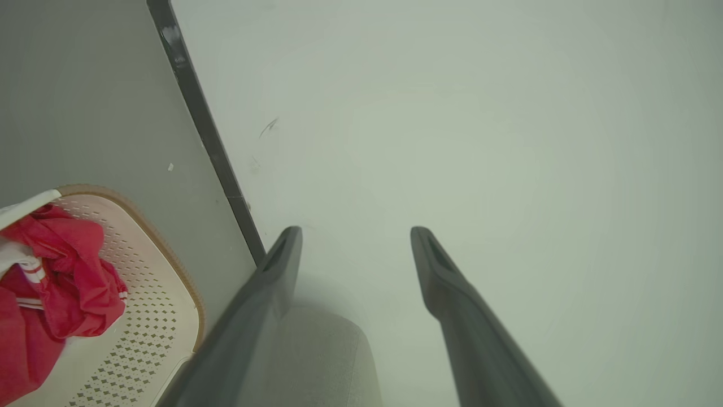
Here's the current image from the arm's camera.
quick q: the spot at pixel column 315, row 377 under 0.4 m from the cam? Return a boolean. False
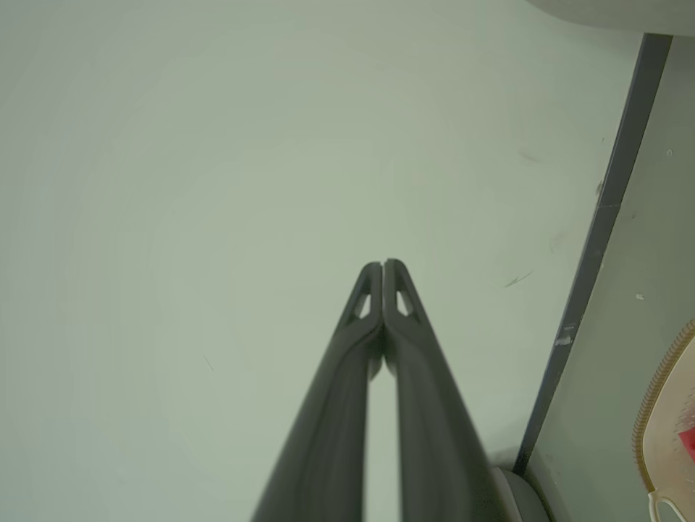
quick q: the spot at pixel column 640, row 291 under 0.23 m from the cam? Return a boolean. False
